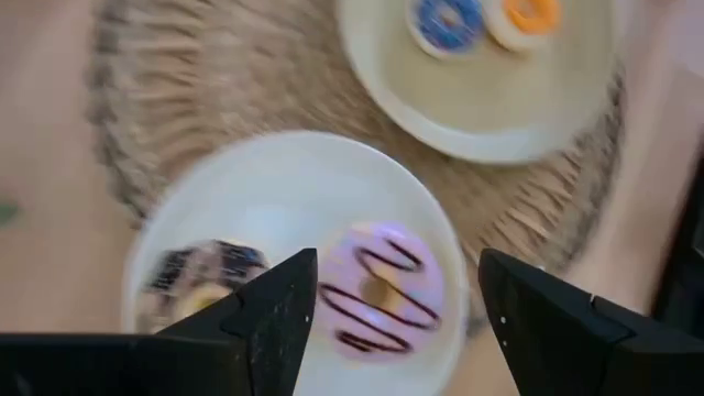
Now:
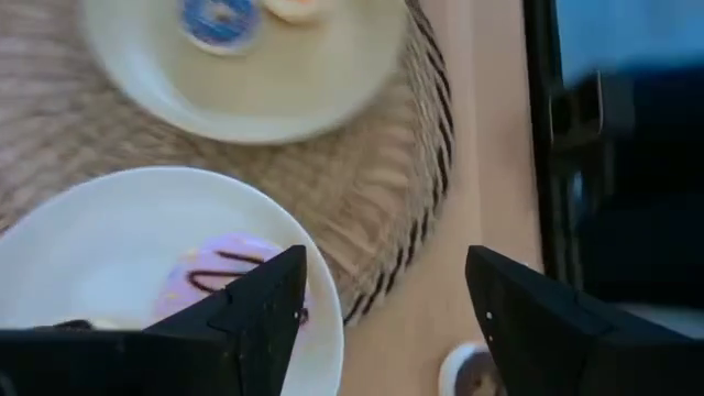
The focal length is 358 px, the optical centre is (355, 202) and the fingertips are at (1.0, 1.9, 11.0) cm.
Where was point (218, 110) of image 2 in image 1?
[411, 104]
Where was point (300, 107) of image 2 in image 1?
[483, 130]
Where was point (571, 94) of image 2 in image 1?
out of view
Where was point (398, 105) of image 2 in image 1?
[564, 159]
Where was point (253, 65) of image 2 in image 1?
[457, 75]
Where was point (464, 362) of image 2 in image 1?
out of view
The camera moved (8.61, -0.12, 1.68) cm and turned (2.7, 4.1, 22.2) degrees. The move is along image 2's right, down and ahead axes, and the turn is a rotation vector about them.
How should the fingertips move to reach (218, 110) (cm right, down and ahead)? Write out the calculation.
Match in image 1: (411, 104)
Lens distortion: small
Without the rotation = (411, 104) rotated by (-2.7, -4.1, -22.2) degrees = (348, 113)
Parallax in x = 348 - 218 = 130 px
Pixels from centre = 348 - 355 = -7 px
Depth = (focal length × move right - pixels from centre × move ahead) / parallax = (358 × 8.61 - (-7) × 1.68) / 130 = (3082.38 - (-11.76)) / 130 = 3094.14 / 130 = 23.8 cm
Right of the camera = (x - centre x) × depth / focal length = (218 - 355) × 23.8 / 358 = -9.1 cm
Down from the camera = (y - centre y) × depth / focal length = (110 - 202) × 23.8 / 358 = -6.1 cm
From the fingertips = (right, down, depth) - fingertips = (-9.1, -6.1, 23.8) - (1.0, 1.9, 11.0) = (-10.1, -8.0, 12.8) cm
Is that point where the fingertips would close? no
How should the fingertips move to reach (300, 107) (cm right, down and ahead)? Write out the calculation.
Match in image 1: (483, 130)
Lens distortion: small
Without the rotation = (483, 130) rotated by (-2.7, -4.1, -22.2) degrees = (422, 111)
Parallax in x = 422 - 300 = 122 px
Pixels from centre = 422 - 355 = 67 px
Depth = (focal length × move right - pixels from centre × move ahead) / parallax = (358 × 8.61 - 67 × 1.68) / 122 = (3082.38 - 112.56) / 122 = 2969.82 / 122 = 24.3 cm
Right of the camera = (x - centre x) × depth / focal length = (300 - 355) × 24.3 / 358 = -3.7 cm
Down from the camera = (y - centre y) × depth / focal length = (107 - 202) × 24.3 / 358 = -6.4 cm
From the fingertips = (right, down, depth) - fingertips = (-3.7, -6.4, 24.3) - (1.0, 1.9, 11.0) = (-4.7, -8.3, 13.3) cm
Is that point where the fingertips would close? no
